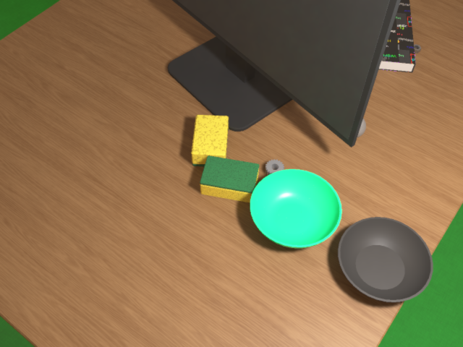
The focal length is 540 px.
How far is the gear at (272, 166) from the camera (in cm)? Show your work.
Real span ≈ 3.0 cm
Edge pixels: (265, 169), (281, 163)
Span in pixels = √((281 - 265)² + (169 - 163)²) = 17 px
Distance = focal length · real span / span in pixels = 540 · 3.0 / 17 = 95.3 cm
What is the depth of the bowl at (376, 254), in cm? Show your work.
Real span ≈ 13.5 cm
Edge pixels: (341, 237), (429, 281)
Span in pixels = √((429 - 341)² + (281 - 237)²) = 98 px
Distance = focal length · real span / span in pixels = 540 · 13.5 / 98 = 74.4 cm
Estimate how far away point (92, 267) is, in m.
0.798
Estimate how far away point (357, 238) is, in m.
0.812
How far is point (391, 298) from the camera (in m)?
0.748
